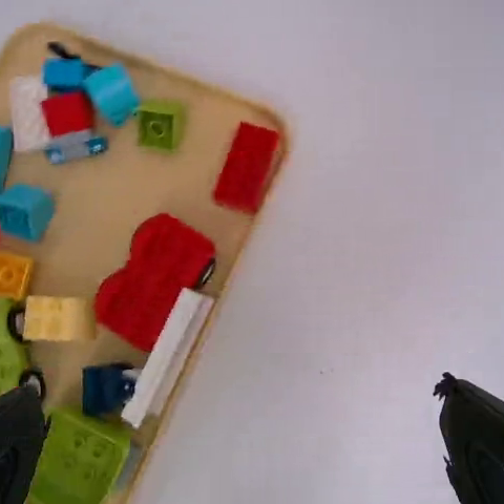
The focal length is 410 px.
How far must the fingertips go to be at the tan tray @ (202, 130)?
[A] 0.28 meters [B] 0.14 meters [C] 0.07 meters [D] 0.03 meters
A
